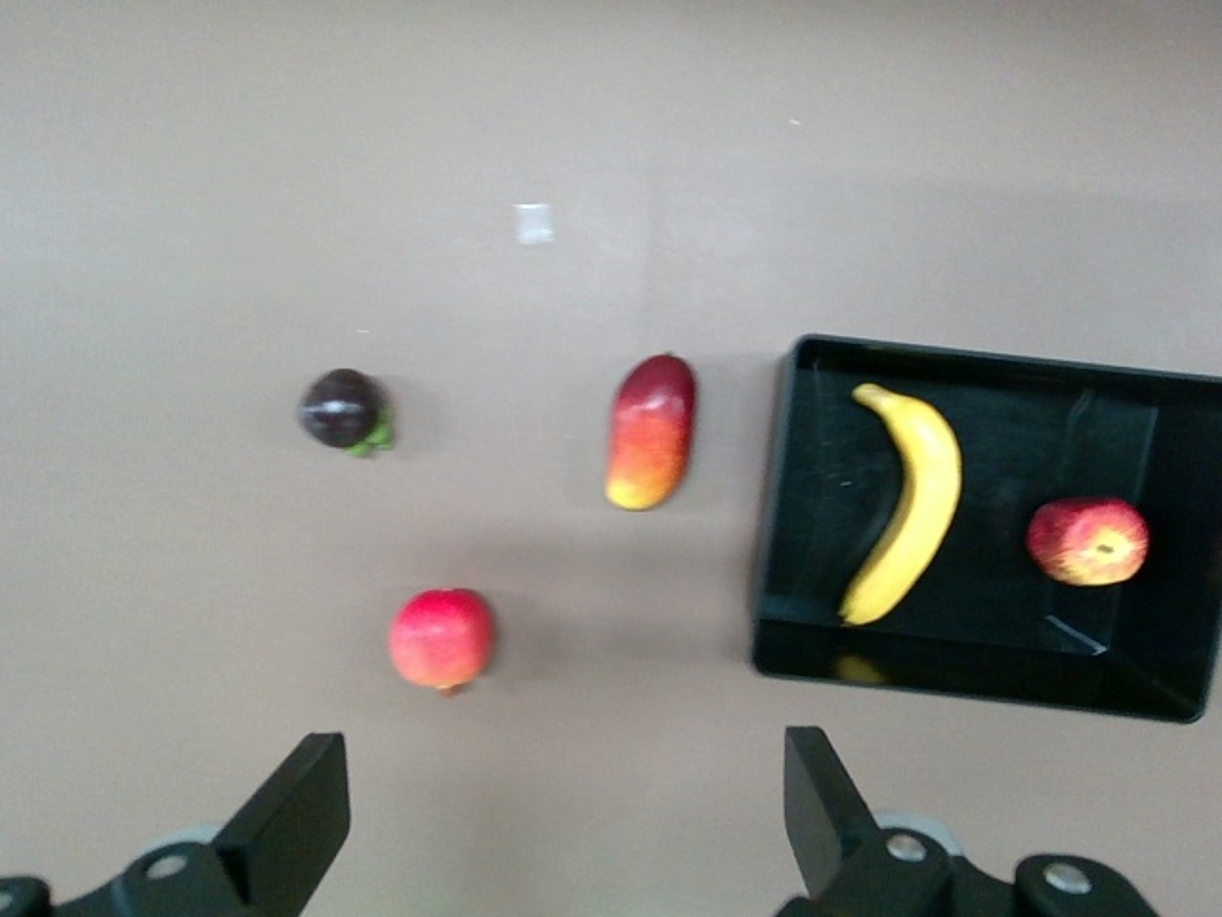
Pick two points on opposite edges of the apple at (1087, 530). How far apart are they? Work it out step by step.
Physical span ≈ 6.5 cm
Opposite edges: (1087, 497), (1087, 585)
Span in the image = 585 - 497 = 88 px
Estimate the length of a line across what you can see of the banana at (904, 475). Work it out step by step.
Physical span ≈ 16.1 cm
Opposite edges: (898, 603), (909, 395)
Span in the image = sqrt((909 - 898)^2 + (603 - 395)^2) = 208 px
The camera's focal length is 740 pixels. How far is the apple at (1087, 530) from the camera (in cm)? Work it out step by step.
Distance from the camera = focal length * physical span / span in the image = 740 * 6.5 / 88 = 54.7 cm
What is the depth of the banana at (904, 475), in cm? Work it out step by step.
Distance from the camera = focal length * physical span / span in the image = 740 * 16.1 / 208 = 57.3 cm
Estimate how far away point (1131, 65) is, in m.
0.546
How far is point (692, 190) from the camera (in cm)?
57.3
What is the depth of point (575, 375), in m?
0.596
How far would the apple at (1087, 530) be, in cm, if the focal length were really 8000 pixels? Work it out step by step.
Distance from the camera = focal length * physical span / span in the image = 8000 * 6.5 / 88 = 590.9 cm
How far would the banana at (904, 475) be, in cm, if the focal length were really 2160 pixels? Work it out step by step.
Distance from the camera = focal length * physical span / span in the image = 2160 * 16.1 / 208 = 167.2 cm
